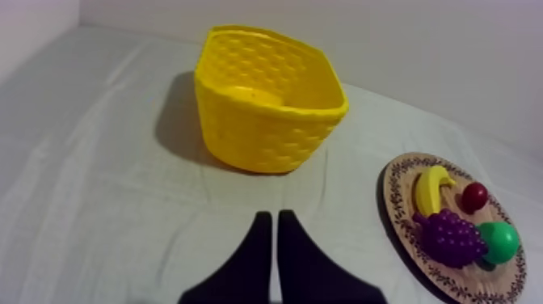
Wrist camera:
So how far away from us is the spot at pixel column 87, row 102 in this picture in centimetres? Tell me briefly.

41.7 centimetres or so.

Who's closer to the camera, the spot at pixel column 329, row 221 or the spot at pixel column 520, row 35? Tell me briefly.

That would be the spot at pixel column 329, row 221.

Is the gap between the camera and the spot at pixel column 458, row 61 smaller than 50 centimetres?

no

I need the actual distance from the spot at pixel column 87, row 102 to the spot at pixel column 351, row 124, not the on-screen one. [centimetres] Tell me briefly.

Roughly 46.7 centimetres.

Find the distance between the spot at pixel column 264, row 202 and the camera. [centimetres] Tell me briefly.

Depth: 37.6 centimetres.

